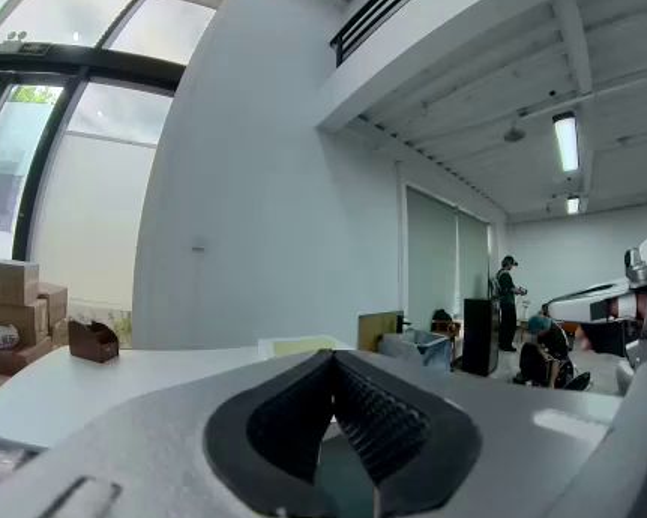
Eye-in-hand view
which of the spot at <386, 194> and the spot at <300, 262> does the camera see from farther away Farther: the spot at <386, 194>
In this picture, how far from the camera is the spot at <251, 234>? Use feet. Somewhere near 5.0 feet.
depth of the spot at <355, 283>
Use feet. About 6.7 feet.
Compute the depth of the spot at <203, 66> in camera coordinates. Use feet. Approximately 4.3 feet.
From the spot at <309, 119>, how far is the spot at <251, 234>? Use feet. About 3.9 feet apart.
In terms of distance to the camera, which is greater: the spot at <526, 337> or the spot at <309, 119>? I'd go with the spot at <526, 337>.
